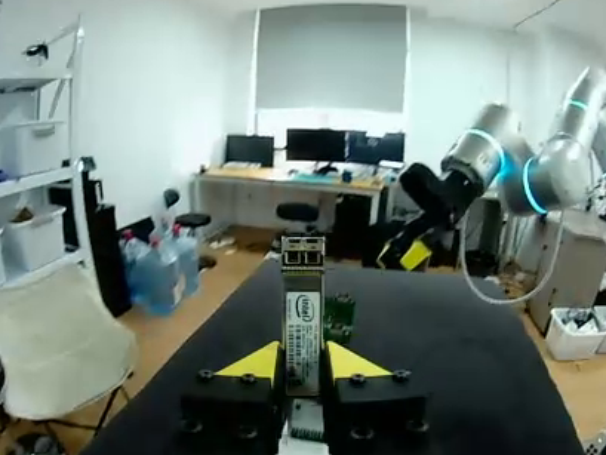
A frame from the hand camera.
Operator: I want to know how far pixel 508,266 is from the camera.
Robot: Roughly 237.5 cm from the viewpoint.
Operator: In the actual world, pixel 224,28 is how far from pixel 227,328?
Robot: roughly 342.7 cm
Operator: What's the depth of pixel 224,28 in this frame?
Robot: The depth is 289.6 cm.
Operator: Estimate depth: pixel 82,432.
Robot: That's 79.3 cm.
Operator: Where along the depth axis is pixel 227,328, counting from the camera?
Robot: 57.7 cm or so.
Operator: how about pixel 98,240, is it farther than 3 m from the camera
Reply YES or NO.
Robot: NO
